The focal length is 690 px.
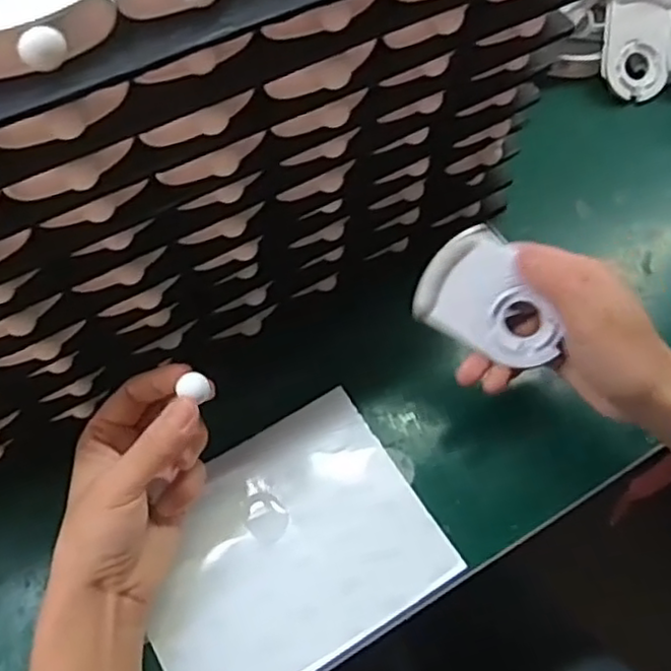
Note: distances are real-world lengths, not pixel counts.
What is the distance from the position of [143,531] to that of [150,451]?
0.044 metres

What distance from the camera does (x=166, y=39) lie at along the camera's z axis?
25.9cm

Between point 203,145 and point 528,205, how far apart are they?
0.305 meters

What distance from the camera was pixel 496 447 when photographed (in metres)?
0.464

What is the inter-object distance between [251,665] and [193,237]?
23.6 cm

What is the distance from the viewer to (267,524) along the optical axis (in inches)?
16.31

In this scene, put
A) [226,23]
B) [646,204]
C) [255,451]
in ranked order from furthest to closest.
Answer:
[646,204]
[255,451]
[226,23]

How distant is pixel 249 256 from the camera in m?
0.397

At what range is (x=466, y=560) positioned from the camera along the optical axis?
39.9 cm

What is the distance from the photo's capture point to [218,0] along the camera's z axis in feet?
0.855

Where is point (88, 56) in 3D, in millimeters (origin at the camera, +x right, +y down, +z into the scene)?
(-90, -101, 251)

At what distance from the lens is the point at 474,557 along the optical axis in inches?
15.84

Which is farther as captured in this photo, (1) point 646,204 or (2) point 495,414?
(1) point 646,204

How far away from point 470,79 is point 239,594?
0.321 m

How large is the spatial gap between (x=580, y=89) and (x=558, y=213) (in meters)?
0.129

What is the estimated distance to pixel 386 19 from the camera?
0.313 metres

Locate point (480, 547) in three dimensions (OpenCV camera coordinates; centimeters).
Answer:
(8.5, 12.5, 40.7)

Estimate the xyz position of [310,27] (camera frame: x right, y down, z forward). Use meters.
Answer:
(-0.011, -0.128, 0.292)

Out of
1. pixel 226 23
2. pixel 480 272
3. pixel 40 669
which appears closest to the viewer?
pixel 226 23

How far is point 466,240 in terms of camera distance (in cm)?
38.8

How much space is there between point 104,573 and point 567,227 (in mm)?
396

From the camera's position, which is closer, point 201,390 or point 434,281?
point 201,390
